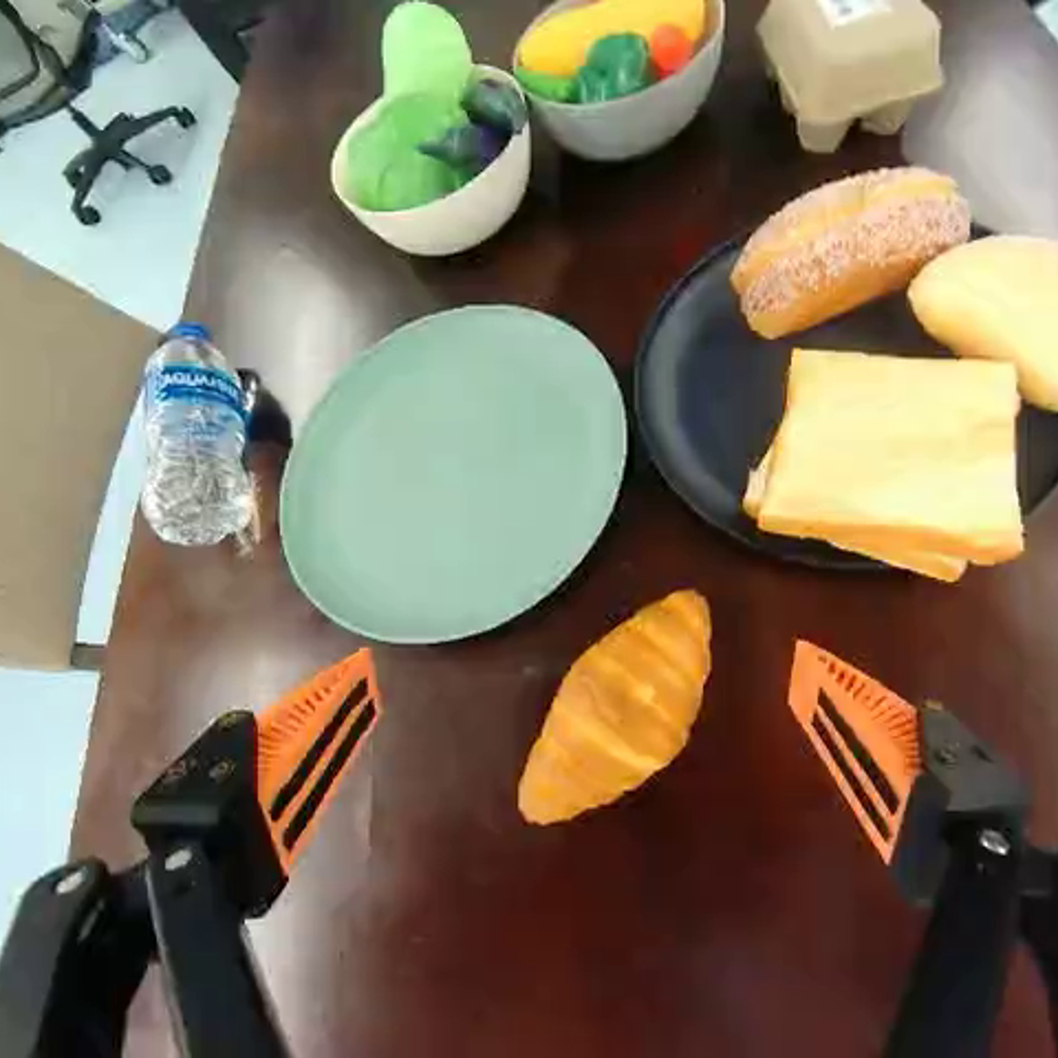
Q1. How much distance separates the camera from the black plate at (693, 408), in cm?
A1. roughly 33.9 cm

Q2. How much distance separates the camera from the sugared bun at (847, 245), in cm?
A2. roughly 29.8 cm

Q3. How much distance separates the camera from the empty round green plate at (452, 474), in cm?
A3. roughly 37.1 cm

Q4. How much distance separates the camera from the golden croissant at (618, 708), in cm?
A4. roughly 25.3 cm

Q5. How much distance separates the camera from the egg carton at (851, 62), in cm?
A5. roughly 34.0 cm

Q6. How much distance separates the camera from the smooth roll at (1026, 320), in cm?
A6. roughly 26.3 cm

